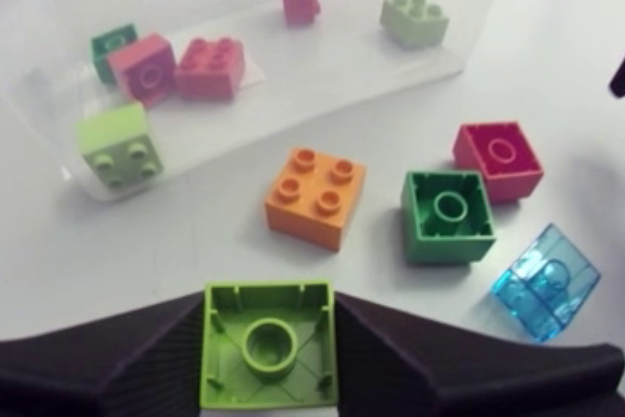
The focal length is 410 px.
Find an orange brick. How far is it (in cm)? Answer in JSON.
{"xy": [315, 189], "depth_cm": 15.7}
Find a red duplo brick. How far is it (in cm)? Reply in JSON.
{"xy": [211, 67], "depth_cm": 14.7}
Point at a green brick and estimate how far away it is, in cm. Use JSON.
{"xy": [268, 329], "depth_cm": 9.2}
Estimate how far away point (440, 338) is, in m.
0.062
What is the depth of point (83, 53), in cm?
11.8
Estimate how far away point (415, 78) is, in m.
0.211
